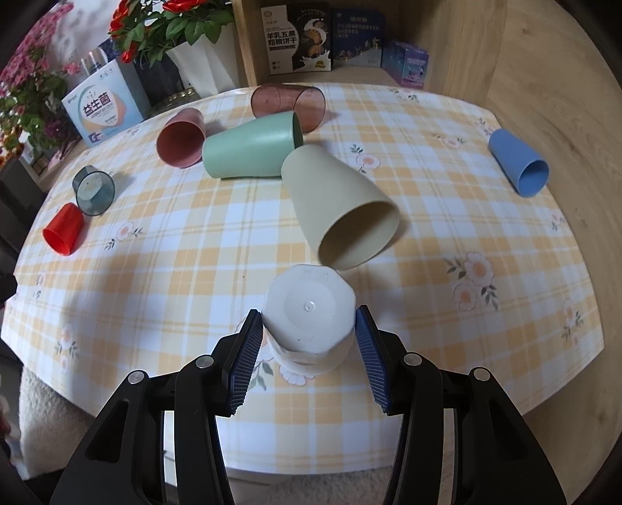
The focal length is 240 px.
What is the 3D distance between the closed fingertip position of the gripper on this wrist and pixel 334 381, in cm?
6.4

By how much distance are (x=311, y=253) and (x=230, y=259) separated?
7.5 centimetres

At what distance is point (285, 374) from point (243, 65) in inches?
22.20

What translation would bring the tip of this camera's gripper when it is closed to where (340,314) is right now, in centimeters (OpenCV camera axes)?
(1.5, -0.9, -1.6)

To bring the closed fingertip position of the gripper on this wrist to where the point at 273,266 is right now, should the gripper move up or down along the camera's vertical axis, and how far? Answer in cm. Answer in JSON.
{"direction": "up", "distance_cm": 3.0}

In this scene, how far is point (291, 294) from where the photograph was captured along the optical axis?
119 millimetres

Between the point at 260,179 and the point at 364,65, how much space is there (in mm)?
626

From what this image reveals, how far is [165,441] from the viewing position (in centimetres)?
13.1

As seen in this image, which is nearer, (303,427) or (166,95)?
(303,427)

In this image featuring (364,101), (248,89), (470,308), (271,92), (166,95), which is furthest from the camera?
(166,95)

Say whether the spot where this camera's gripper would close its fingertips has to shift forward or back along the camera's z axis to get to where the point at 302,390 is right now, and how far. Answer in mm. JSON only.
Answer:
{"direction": "forward", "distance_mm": 28}

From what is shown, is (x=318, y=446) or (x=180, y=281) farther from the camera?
(x=180, y=281)

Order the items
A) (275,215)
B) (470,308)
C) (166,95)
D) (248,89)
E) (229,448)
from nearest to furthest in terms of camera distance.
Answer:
(229,448) < (470,308) < (275,215) < (248,89) < (166,95)

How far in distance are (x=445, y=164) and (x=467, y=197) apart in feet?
0.20

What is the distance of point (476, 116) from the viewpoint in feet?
1.16

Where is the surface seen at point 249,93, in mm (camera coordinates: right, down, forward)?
(-115, -333, 391)

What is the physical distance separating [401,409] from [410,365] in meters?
0.02

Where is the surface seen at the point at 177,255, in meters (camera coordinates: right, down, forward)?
(-0.131, -0.003, 0.220)

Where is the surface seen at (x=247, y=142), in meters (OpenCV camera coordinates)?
(-0.059, -0.116, 0.216)

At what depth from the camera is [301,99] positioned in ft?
0.88

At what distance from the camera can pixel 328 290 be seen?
120 millimetres

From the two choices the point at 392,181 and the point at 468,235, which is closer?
the point at 468,235

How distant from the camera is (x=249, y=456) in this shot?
0.13 metres

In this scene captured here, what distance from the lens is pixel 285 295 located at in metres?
0.12

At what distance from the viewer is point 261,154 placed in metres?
0.22

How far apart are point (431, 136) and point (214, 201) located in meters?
0.33

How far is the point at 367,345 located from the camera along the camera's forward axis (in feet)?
0.31
